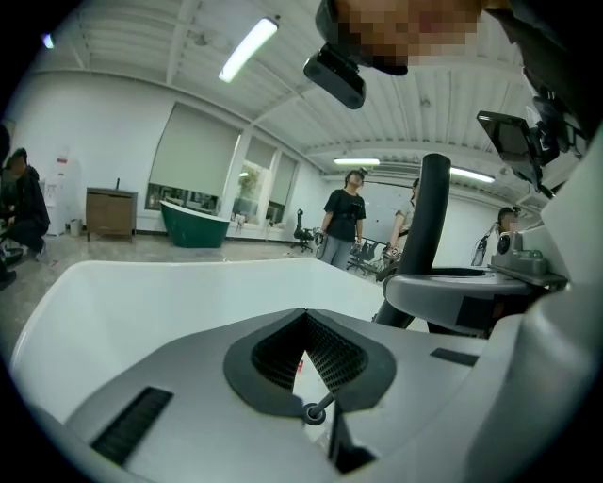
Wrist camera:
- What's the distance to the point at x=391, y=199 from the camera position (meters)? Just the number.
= 1.773
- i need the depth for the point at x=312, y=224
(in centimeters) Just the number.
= 491.0
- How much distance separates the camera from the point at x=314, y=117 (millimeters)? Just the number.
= 2213
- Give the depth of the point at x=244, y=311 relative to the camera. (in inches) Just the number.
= 28.0
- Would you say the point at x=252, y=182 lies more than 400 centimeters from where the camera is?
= No
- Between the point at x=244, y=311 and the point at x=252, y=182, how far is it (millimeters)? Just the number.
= 3234
